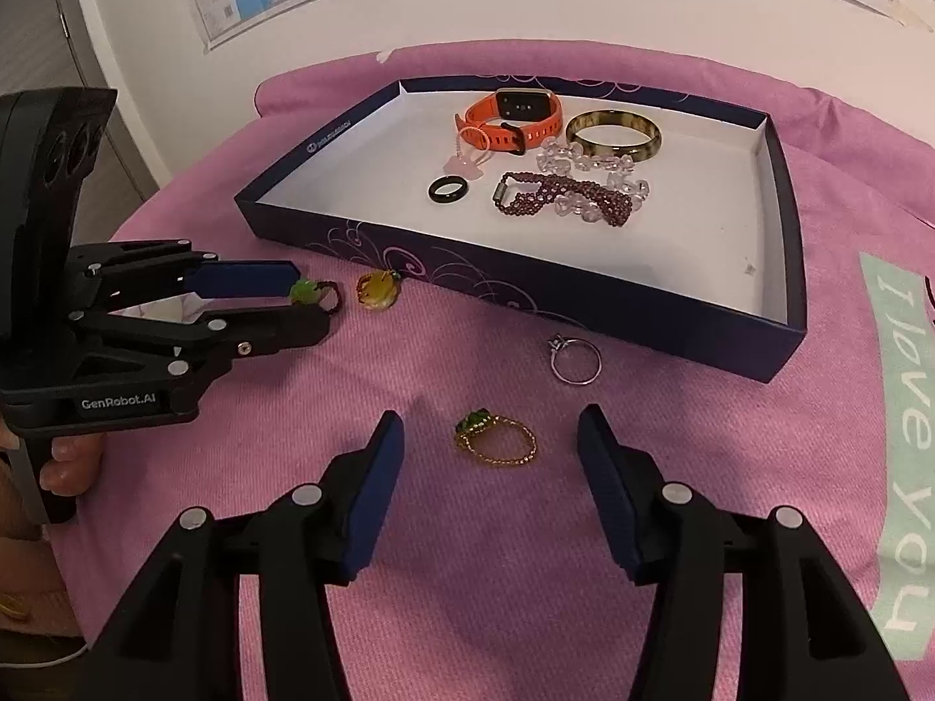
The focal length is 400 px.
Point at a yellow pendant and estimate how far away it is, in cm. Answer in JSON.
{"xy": [377, 288], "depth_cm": 17.0}
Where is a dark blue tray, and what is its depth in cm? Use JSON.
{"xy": [552, 285], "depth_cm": 13.7}
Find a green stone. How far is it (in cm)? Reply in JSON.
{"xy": [498, 436], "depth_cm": 12.7}
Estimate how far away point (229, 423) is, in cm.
14.4
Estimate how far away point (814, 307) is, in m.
0.136
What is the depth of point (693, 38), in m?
0.236
